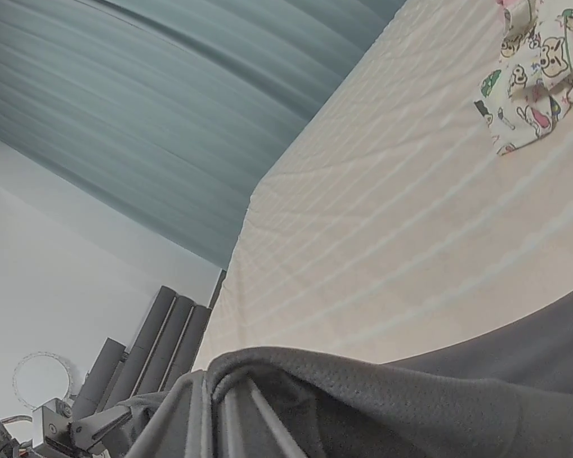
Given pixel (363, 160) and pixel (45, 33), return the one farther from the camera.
pixel (45, 33)
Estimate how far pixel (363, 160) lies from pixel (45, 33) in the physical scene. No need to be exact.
7 feet
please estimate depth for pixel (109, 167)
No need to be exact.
7 feet
